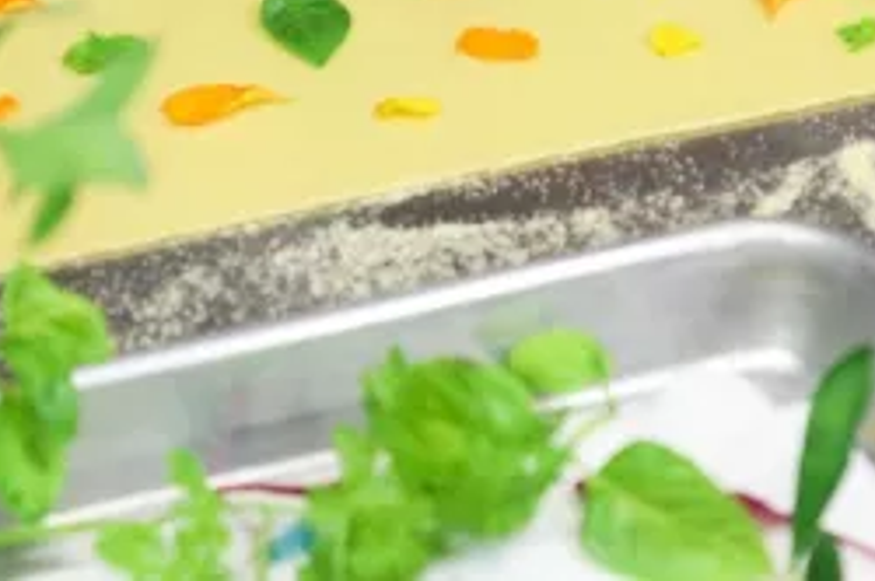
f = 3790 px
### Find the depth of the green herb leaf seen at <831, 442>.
Close to 23.8 inches.

